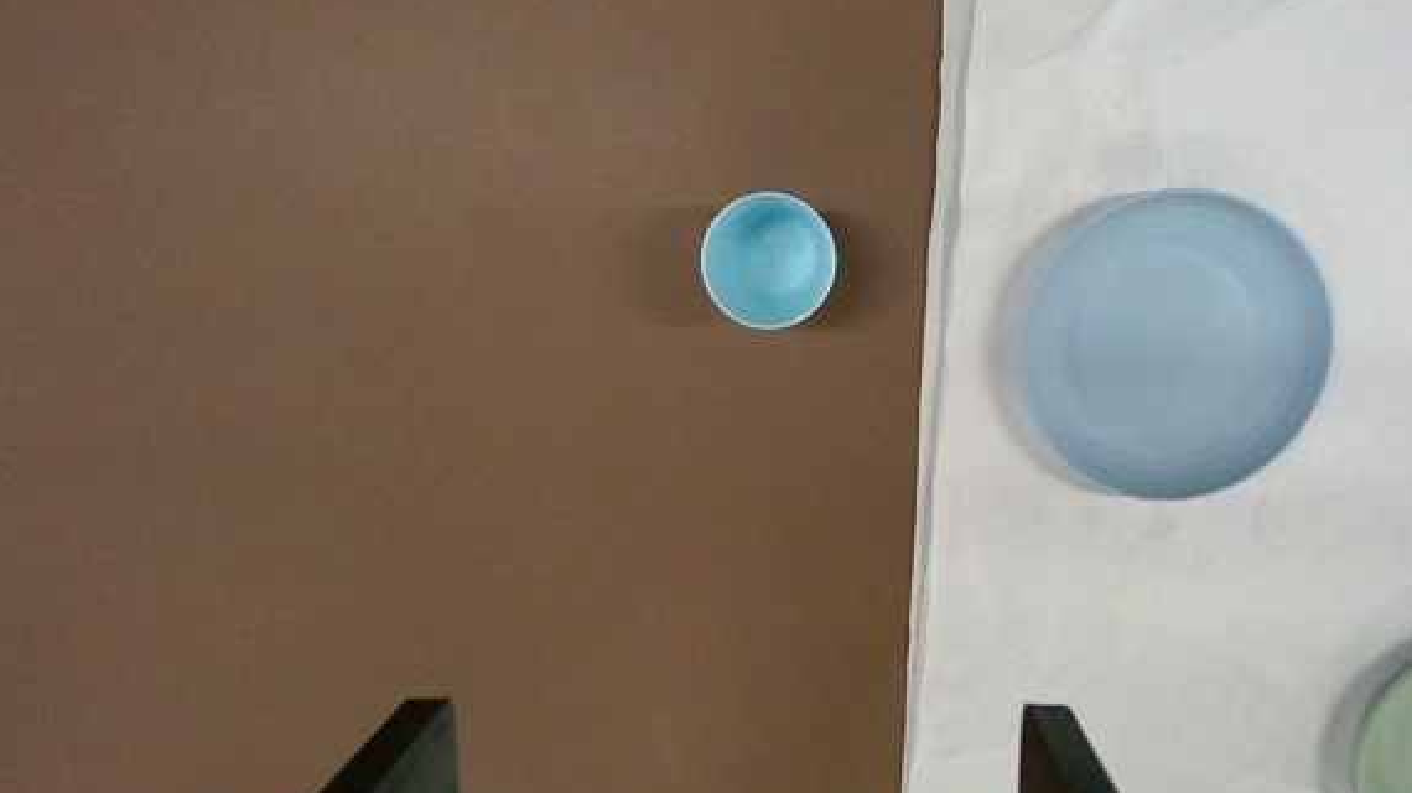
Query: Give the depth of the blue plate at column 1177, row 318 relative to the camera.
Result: Looks like 24 in.
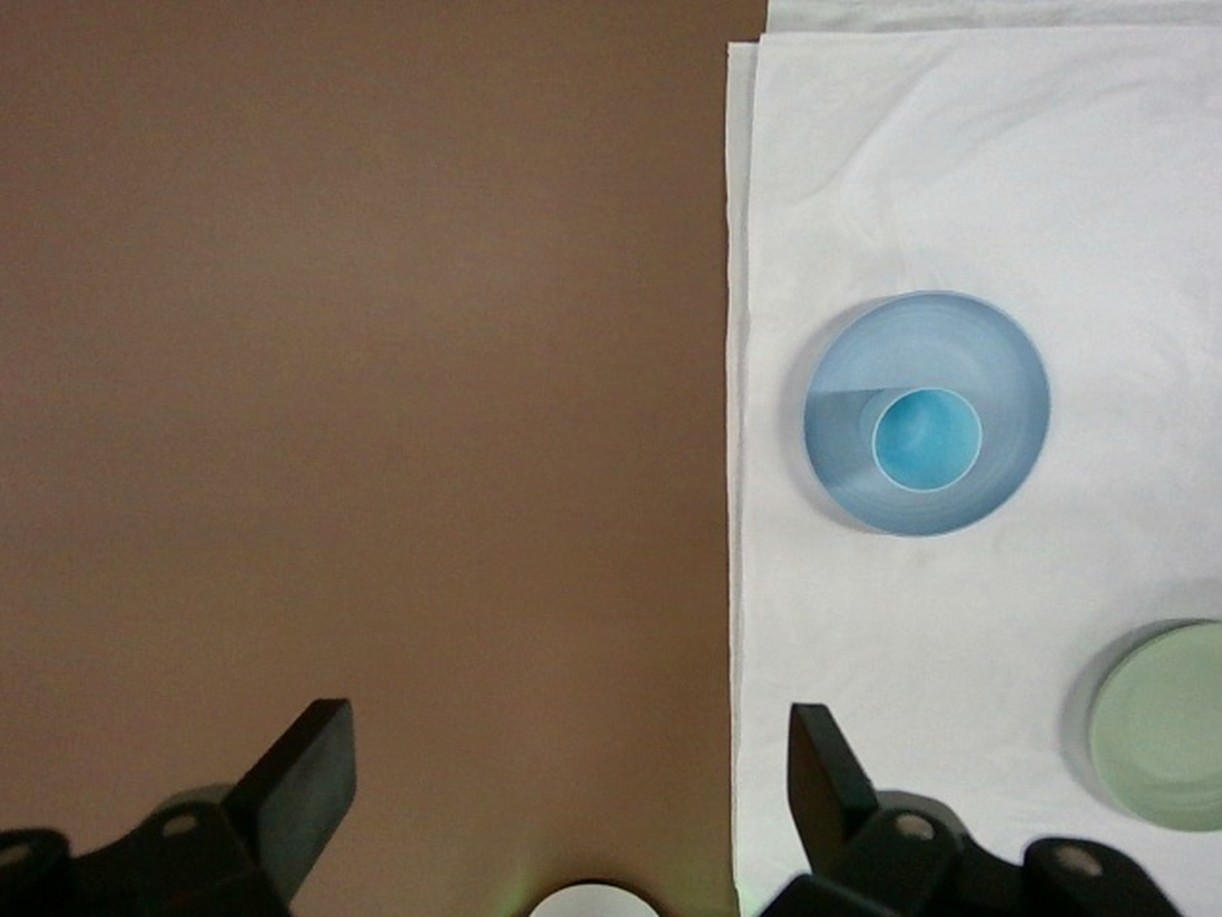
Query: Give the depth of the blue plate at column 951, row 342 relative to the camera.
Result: Looks like 23 in.
